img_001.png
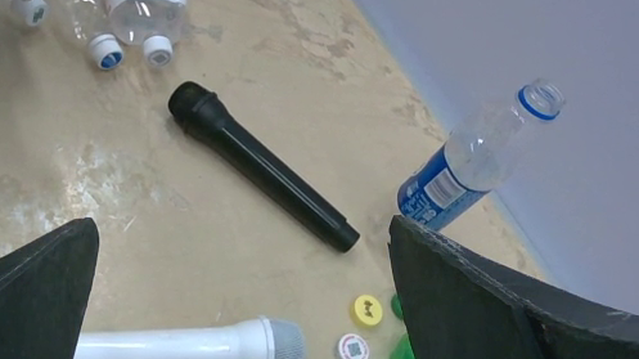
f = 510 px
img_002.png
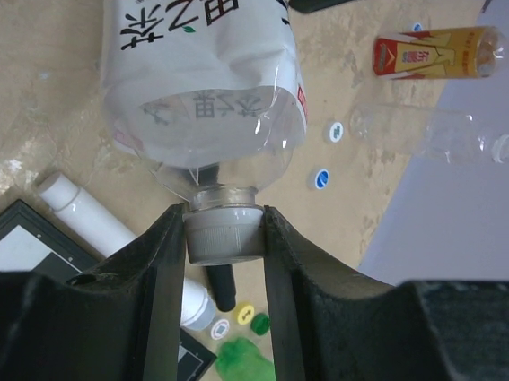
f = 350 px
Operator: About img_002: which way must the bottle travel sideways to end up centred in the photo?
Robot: left
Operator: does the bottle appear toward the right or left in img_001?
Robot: right
